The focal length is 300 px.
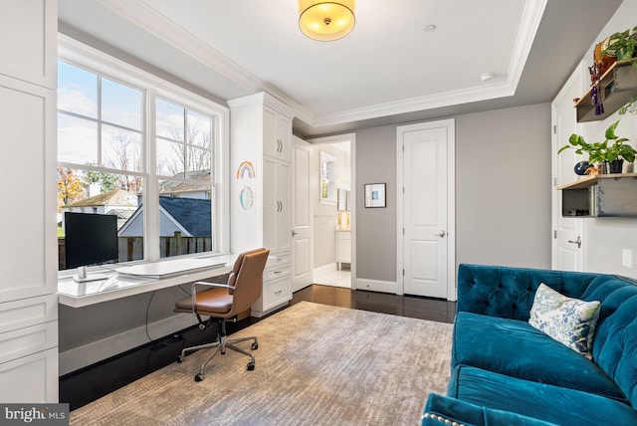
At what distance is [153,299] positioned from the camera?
284 centimetres

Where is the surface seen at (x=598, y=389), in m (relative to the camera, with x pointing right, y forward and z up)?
(1.17, 1.26, -0.74)

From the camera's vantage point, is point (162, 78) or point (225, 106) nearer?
point (162, 78)

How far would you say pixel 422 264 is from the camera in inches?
170

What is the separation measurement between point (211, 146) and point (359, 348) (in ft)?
9.04

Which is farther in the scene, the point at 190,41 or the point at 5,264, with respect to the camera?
the point at 190,41

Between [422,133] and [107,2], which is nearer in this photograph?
[107,2]

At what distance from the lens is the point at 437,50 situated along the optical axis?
2791 mm

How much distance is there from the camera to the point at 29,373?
5.16 ft

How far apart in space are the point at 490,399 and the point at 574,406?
0.94 ft

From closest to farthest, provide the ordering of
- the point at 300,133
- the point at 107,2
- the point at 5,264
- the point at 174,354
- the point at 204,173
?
the point at 5,264
the point at 107,2
the point at 174,354
the point at 204,173
the point at 300,133

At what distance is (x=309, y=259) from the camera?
4906 mm

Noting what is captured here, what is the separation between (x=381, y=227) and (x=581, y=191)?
261 cm

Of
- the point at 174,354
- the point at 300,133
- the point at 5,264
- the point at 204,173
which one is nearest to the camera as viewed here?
the point at 5,264

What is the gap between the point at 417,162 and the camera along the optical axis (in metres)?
4.36

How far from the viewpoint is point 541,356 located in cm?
147

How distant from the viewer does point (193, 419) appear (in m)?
1.71

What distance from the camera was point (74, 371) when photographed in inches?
87.1

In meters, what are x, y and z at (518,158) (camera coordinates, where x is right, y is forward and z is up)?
(2.52, 3.78, 0.68)

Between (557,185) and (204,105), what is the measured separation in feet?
13.3

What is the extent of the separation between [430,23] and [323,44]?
892 mm

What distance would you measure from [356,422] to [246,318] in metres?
2.02

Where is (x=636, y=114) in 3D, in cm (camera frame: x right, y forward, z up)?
(182, 171, 56)
